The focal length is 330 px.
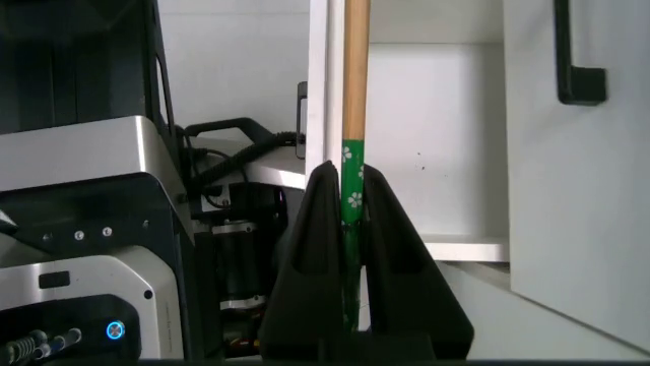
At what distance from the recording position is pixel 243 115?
37.43 inches

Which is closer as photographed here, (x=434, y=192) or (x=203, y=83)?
(x=434, y=192)

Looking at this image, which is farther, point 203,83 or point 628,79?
point 203,83

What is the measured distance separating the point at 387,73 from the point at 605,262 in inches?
14.92

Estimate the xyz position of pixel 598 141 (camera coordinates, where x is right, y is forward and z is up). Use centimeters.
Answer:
(16.6, 19.4, 2.7)

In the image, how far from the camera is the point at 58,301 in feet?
0.928

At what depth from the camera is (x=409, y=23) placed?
0.443 meters

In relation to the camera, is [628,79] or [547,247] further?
[547,247]

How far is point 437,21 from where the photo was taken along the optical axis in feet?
1.426

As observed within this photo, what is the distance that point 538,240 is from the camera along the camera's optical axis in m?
0.249

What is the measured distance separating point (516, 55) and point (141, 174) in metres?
0.341

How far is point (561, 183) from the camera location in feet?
0.740

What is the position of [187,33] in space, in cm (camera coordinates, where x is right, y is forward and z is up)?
(-40.6, 100.6, 46.9)

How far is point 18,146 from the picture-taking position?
0.916ft

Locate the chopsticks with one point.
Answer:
(354, 92)

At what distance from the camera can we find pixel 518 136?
0.281 meters

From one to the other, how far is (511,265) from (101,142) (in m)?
0.372

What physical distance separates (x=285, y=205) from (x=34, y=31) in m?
0.456
